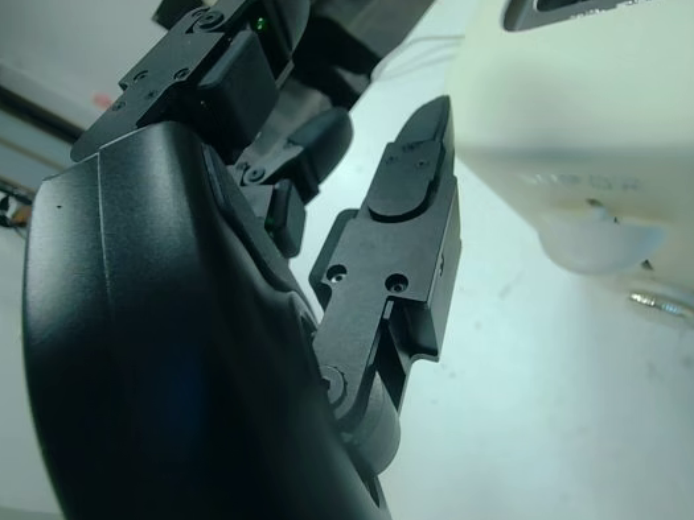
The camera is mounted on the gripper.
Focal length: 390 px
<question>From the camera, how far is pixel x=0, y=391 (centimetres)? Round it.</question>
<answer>The range from the camera to pixel x=0, y=391 is 142 cm.</answer>
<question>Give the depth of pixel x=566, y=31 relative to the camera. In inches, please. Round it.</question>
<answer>Seen from the camera, pixel x=566, y=31 lies at a depth of 4 in.</answer>
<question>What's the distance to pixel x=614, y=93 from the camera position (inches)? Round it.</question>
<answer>Seen from the camera, pixel x=614, y=93 lies at a depth of 4 in.</answer>
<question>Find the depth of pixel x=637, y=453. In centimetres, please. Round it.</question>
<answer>Relative to the camera, pixel x=637, y=453 sits at a depth of 20 cm.</answer>
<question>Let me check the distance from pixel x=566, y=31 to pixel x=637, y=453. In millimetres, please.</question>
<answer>The distance from pixel x=566, y=31 to pixel x=637, y=453 is 191 mm.</answer>
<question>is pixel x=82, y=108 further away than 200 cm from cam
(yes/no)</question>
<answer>yes</answer>
